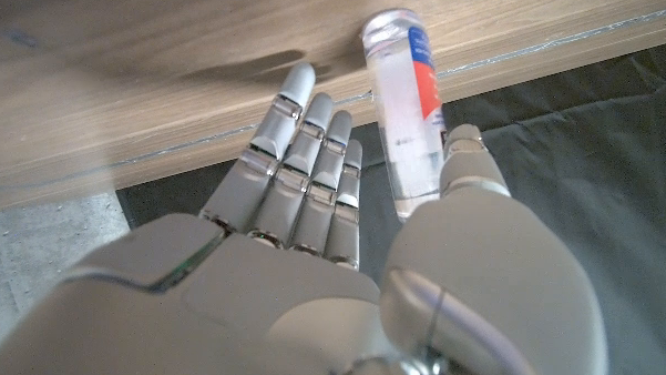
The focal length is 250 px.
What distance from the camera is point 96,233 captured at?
22.16 inches

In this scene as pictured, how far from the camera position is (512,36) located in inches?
7.90

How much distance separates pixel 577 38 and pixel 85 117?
0.438 metres

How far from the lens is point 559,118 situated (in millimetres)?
515

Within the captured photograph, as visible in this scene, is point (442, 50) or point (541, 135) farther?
point (541, 135)

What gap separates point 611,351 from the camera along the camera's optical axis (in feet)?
1.877

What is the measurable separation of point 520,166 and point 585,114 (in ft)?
0.521

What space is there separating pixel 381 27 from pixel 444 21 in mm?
62

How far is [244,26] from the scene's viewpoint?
0.102 metres

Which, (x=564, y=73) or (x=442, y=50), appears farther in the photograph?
(x=564, y=73)

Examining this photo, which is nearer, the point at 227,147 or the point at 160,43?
the point at 160,43

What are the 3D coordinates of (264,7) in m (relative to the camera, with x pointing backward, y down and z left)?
(-0.094, -0.063, 0.026)

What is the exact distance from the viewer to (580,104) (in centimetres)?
51.0

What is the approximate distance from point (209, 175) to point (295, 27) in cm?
54.1

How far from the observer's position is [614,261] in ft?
1.777

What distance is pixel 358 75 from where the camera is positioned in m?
0.203

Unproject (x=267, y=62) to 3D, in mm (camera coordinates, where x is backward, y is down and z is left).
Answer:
(-139, -64, 36)
